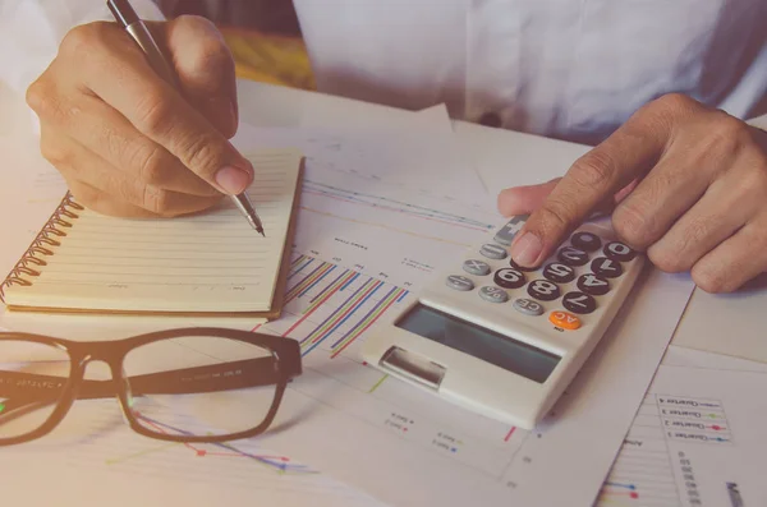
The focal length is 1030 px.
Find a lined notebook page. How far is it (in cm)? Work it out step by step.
Position in the image: (174, 254)
Edge pixels: (8, 300), (289, 221)
Apparent size = √((289 - 8)² + (300 - 221)²) = 292 px
Actual size ≈ 12.1 cm
Distance from the camera = focal length · actual size / apparent size = 1030 · 12.1 / 292 = 42.7 cm
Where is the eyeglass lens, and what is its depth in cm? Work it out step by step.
Position in the image: (203, 385)
Edge pixels: (127, 386), (275, 385)
Apparent size = √((275 - 127)² + (386 - 385)²) = 148 px
Actual size ≈ 5.3 cm
Distance from the camera = focal length · actual size / apparent size = 1030 · 5.3 / 148 = 36.9 cm
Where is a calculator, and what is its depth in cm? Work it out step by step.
Position in the image: (508, 323)
Edge pixels: (390, 374), (643, 259)
Apparent size = √((643 - 390)² + (374 - 259)²) = 278 px
Actual size ≈ 10.2 cm
Distance from the camera = focal length · actual size / apparent size = 1030 · 10.2 / 278 = 37.8 cm
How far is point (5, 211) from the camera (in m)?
0.482
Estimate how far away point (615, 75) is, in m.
0.571
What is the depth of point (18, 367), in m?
0.386
